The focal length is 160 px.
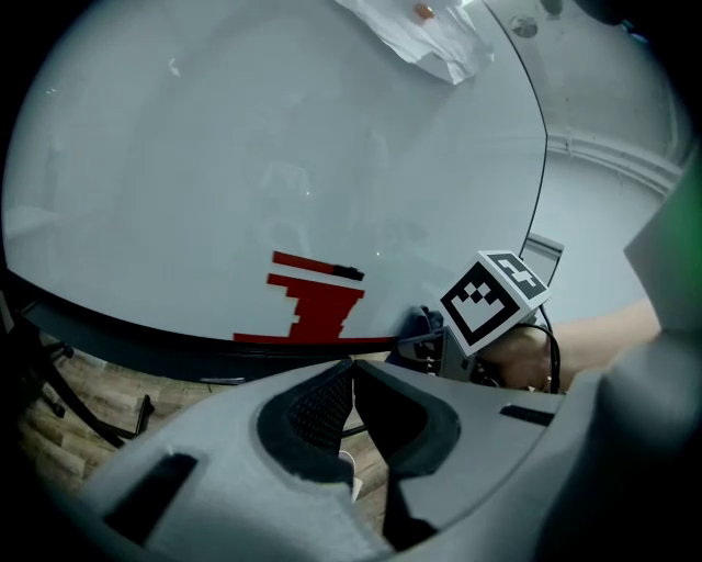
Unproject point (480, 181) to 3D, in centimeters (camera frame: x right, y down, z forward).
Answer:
(19.9, -15.4, 19.3)

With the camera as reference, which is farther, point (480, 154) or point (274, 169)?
point (480, 154)

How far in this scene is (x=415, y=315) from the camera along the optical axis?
9.80 inches

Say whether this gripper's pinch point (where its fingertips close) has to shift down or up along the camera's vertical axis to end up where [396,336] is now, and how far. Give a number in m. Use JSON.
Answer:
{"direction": "down", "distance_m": 0.035}

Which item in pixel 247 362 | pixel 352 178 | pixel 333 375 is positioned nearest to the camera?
pixel 333 375

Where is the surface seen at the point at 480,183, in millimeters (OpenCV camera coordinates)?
(200, -151, 195)

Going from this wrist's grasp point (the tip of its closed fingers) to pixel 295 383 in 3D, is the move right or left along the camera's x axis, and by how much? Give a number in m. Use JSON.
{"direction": "left", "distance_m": 0.036}

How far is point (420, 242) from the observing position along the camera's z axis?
7.54 inches

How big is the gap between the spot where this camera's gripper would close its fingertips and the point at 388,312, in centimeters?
12.0

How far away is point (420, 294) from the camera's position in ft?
0.771

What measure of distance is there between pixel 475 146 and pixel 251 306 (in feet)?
1.130

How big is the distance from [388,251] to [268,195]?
0.422 ft

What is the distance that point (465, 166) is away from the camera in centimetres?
17.0

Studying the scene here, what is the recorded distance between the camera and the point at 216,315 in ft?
0.419

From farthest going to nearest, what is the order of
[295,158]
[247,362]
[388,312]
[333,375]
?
[388,312], [247,362], [295,158], [333,375]

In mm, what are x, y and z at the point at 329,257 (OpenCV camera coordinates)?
(-20, -23, 152)

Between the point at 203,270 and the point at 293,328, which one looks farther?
the point at 293,328

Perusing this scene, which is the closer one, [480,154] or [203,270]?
[203,270]

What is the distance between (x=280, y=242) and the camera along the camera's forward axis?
0.420ft

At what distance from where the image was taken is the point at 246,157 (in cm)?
9.0

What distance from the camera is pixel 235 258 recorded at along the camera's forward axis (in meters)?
0.117

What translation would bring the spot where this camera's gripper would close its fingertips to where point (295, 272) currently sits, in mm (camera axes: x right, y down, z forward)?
(-59, -61, 35)

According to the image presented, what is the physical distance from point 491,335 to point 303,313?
164 millimetres

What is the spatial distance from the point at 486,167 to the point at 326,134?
255 mm

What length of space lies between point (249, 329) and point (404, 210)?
20.2 centimetres

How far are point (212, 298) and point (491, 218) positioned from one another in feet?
1.397

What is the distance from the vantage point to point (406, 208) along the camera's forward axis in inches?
6.40
